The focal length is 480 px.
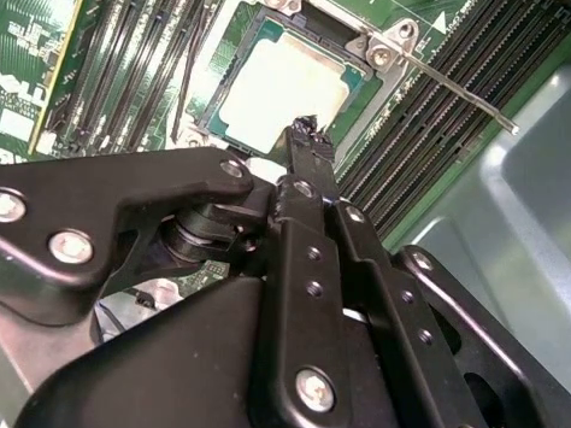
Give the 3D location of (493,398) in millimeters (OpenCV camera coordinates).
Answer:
(44, 39, 104)

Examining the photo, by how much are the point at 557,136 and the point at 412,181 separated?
0.060 metres

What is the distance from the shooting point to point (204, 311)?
0.076 metres

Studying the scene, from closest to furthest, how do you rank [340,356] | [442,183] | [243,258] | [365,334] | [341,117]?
[340,356] < [365,334] < [243,258] < [341,117] < [442,183]

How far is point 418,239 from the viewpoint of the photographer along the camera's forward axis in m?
0.235

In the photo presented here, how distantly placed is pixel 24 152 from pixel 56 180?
0.154m

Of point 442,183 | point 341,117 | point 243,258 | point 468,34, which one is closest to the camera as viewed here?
point 243,258

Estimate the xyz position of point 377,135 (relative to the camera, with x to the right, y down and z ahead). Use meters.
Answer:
(0.040, -0.034, 0.207)

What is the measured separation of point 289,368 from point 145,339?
2.0 cm

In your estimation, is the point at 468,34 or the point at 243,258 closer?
the point at 243,258

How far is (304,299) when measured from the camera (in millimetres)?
81

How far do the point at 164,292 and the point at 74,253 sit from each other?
200 millimetres

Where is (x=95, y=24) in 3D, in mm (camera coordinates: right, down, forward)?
(-70, -70, 168)

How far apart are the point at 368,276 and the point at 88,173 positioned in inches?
2.36

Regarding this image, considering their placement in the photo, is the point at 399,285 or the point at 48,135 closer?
the point at 399,285

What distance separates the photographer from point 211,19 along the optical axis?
0.574ft

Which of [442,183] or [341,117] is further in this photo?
[442,183]

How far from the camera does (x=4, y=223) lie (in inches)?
2.57

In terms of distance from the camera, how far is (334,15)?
0.561 ft

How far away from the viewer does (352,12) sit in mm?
176

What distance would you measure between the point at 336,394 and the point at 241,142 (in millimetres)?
149

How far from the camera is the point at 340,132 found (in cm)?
20.6

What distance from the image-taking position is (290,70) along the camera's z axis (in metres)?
0.182
